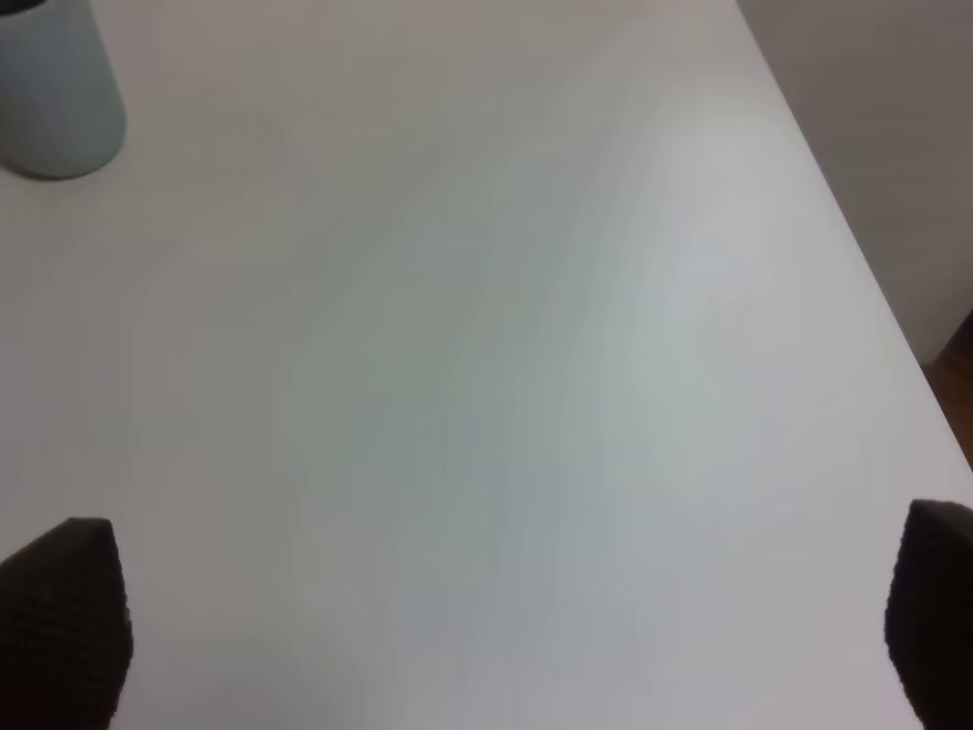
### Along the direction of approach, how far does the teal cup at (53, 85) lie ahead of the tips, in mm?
Approximately 309 mm.

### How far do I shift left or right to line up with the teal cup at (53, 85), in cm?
Around 18.5 cm to the left.

